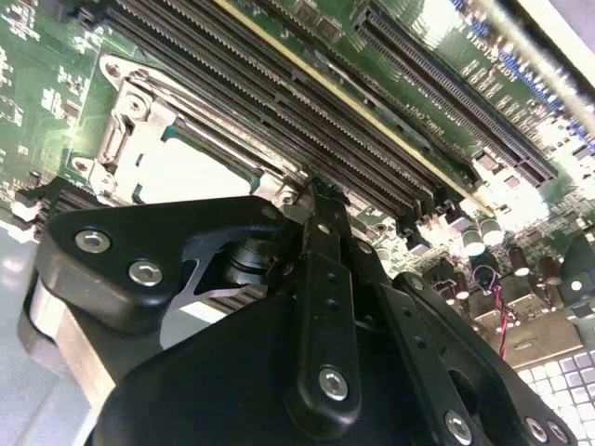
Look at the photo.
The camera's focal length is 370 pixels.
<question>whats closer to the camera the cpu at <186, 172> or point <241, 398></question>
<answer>point <241, 398></answer>
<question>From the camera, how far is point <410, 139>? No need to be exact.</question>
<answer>13 cm</answer>
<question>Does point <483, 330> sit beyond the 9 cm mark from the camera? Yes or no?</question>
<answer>yes</answer>
